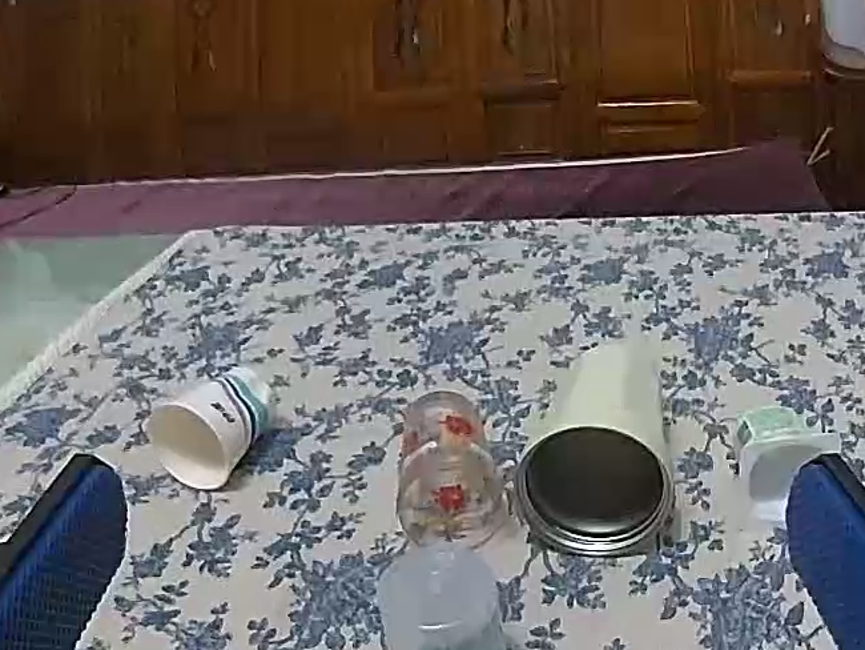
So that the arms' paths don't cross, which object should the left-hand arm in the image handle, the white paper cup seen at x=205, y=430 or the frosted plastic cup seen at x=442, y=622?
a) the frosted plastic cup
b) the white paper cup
b
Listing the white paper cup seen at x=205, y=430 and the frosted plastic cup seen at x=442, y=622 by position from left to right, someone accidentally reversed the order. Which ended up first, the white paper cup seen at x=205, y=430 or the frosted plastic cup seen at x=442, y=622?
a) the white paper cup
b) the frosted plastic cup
b
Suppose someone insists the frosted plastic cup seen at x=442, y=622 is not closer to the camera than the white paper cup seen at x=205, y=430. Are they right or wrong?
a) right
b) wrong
b
